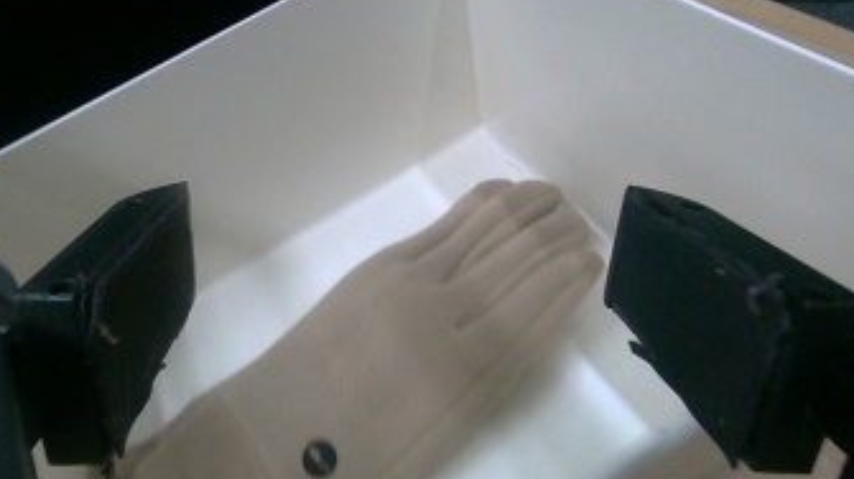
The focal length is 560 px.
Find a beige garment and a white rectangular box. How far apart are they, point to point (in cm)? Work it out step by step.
Beige garment: pixel (386, 378), depth ≈ 24.5 cm
White rectangular box: pixel (480, 59), depth ≈ 30.6 cm
Gap across the image ≈ 16.6 cm
Depth gap = 30.6 − 24.5 = 6.1 cm
Distance = √(gap across the image² + depth gap²) = √(16.6² + 6.1²) = 17.7 cm
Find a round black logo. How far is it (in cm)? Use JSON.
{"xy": [317, 454], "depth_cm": 23.5}
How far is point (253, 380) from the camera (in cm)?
25.9
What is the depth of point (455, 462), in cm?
23.1
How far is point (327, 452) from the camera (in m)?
0.235
